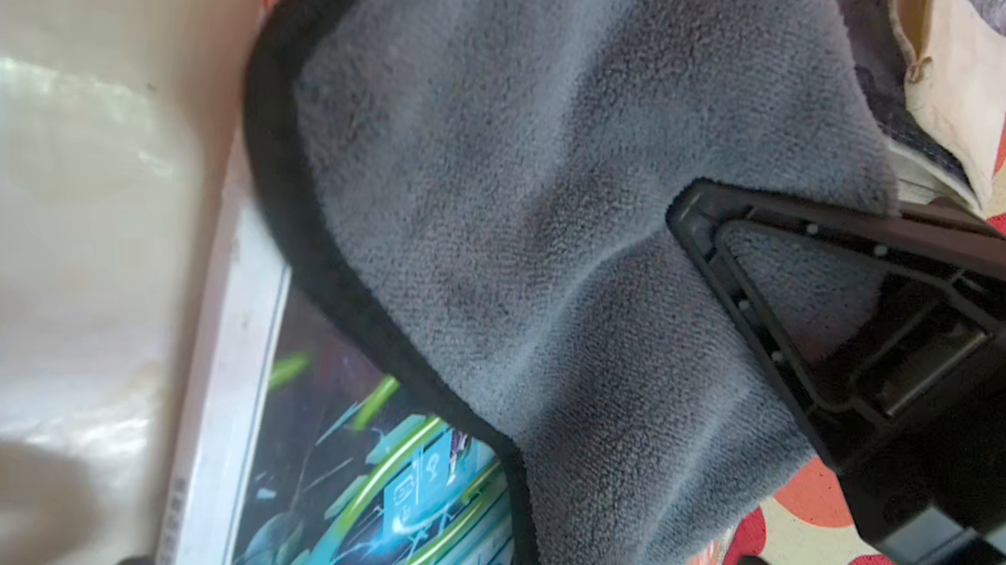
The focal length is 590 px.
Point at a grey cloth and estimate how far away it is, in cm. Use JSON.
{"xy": [556, 35], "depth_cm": 11.7}
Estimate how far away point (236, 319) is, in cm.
10.9
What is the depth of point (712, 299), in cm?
15.7
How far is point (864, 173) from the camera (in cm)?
14.3
